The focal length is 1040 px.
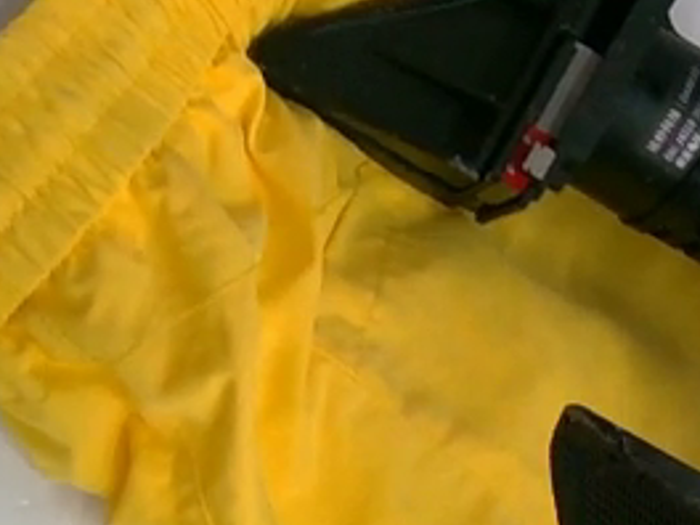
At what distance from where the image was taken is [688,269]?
41.3 centimetres

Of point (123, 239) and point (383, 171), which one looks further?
point (383, 171)

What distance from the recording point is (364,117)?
1.007 ft

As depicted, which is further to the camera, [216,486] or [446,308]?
[446,308]

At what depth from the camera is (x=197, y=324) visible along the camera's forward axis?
0.278 metres

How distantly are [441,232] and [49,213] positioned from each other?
147mm

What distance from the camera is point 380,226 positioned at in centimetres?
34.2

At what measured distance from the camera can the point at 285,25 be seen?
0.306 metres

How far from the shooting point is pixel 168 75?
0.896 feet

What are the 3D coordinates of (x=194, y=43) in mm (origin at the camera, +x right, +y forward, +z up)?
(-42, 279, 59)

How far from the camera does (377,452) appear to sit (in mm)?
319

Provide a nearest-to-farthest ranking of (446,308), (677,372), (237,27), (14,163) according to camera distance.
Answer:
1. (14,163)
2. (237,27)
3. (446,308)
4. (677,372)

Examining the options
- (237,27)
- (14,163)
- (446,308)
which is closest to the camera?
(14,163)

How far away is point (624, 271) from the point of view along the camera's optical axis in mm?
402

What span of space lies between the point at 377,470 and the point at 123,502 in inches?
3.31

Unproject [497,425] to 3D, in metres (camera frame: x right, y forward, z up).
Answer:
(0.048, 0.347, -0.053)

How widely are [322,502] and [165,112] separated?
0.121m

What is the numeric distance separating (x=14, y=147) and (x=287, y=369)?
0.100m

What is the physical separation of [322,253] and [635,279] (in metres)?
0.146

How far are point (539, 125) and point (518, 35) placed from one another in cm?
2.8

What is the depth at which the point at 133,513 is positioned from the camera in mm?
267

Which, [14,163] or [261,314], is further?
[261,314]

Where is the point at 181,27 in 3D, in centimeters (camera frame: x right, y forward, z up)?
(-4.5, 27.6, 6.3)
